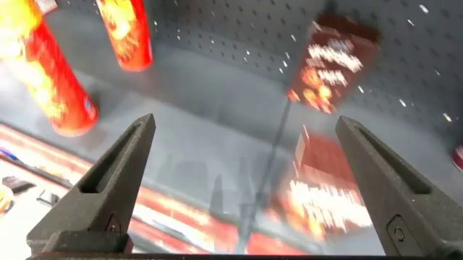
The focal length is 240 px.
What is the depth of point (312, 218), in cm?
28.2
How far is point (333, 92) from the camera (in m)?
0.423
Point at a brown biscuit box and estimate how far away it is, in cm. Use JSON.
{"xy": [343, 48], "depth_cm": 35.3}
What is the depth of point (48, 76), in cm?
29.4
